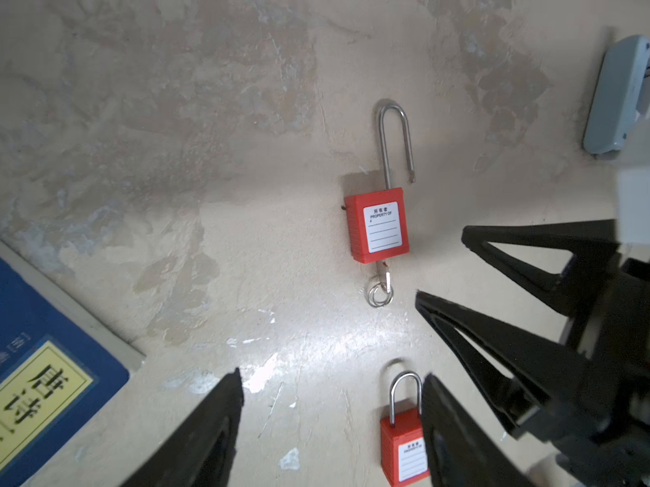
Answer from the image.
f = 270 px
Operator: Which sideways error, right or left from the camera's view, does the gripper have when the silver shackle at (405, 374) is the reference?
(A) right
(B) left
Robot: (B) left
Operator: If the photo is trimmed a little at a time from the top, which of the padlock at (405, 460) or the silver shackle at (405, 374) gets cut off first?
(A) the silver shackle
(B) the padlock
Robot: (A) the silver shackle
